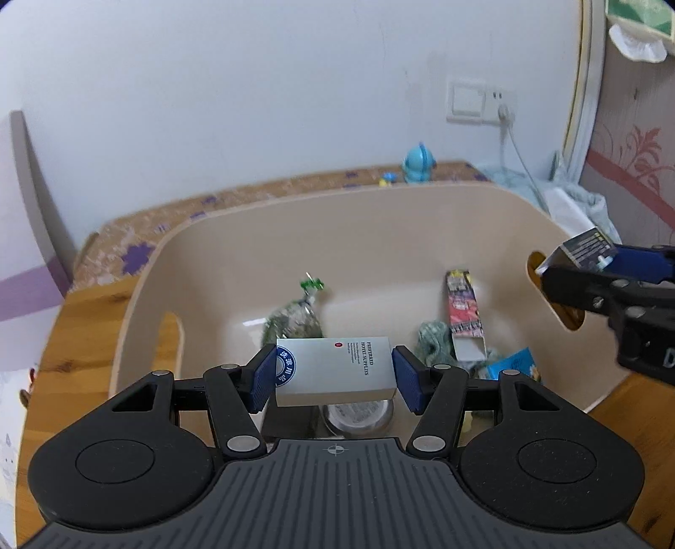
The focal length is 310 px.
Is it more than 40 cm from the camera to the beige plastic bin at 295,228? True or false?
false
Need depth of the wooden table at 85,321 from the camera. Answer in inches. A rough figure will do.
12 in
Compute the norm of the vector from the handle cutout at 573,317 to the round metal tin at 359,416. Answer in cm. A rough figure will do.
18 cm
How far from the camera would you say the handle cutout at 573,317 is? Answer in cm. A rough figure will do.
19 cm
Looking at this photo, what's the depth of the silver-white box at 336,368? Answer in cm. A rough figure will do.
14 cm
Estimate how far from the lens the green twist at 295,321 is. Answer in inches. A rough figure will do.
10 in
